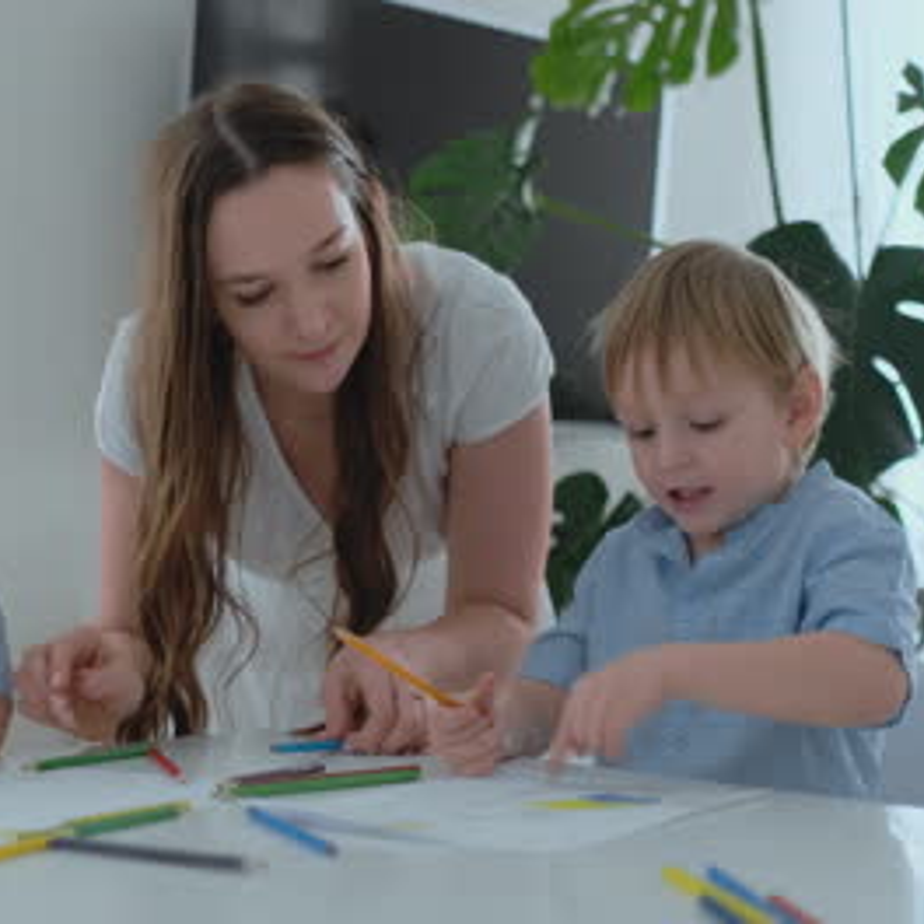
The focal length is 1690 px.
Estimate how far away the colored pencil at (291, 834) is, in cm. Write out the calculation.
Opposite edges: (246, 809), (338, 854)
Real size across the view ~ 5.6 cm
Size in the image = sqrt((338 - 246)**2 + (854 - 809)**2) = 102 px
Depth = focal length * real size / size in the image = 1690 * 5.6 / 102 = 92.8 cm
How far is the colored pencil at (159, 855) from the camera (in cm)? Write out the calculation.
Opposite edges: (48, 841), (247, 866)
Real size across the view ~ 10.3 cm
Size in the image = sqrt((247 - 48)**2 + (866 - 841)**2) = 201 px
Depth = focal length * real size / size in the image = 1690 * 10.3 / 201 = 86.6 cm
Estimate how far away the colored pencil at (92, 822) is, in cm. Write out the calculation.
Opposite edges: (16, 837), (191, 807)
Real size across the view ~ 9.9 cm
Size in the image = sqrt((191 - 16)**2 + (837 - 807)**2) = 178 px
Depth = focal length * real size / size in the image = 1690 * 9.9 / 178 = 94.0 cm
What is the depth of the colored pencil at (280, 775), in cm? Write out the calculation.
Opposite edges: (223, 783), (325, 767)
Real size across the view ~ 6.8 cm
Size in the image = sqrt((325 - 223)**2 + (783 - 767)**2) = 103 px
Depth = focal length * real size / size in the image = 1690 * 6.8 / 103 = 111.6 cm
